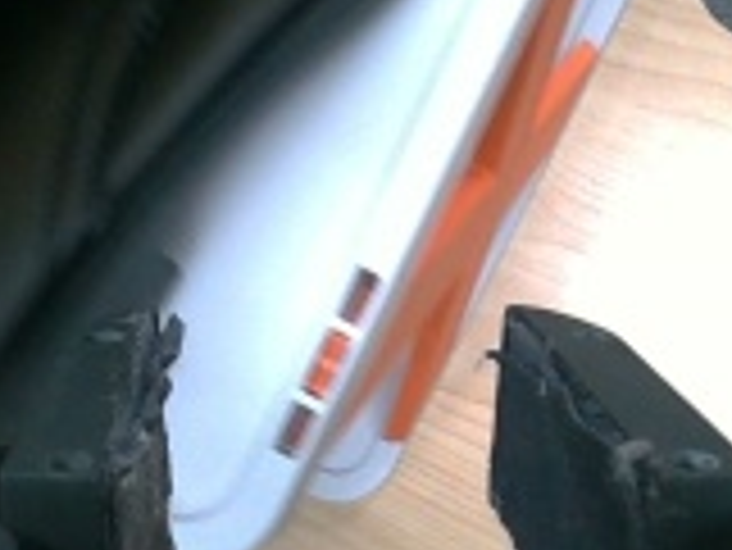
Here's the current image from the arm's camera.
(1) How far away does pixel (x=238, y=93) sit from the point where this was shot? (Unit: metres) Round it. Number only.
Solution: 0.18
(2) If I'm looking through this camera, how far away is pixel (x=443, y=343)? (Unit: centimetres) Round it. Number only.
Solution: 33
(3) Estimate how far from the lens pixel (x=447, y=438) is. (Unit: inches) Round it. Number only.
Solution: 14
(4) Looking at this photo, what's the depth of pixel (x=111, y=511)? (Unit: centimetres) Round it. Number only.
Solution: 7
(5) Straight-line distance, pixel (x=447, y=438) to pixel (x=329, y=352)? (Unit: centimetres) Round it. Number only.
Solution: 18
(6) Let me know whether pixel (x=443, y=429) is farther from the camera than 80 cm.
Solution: no
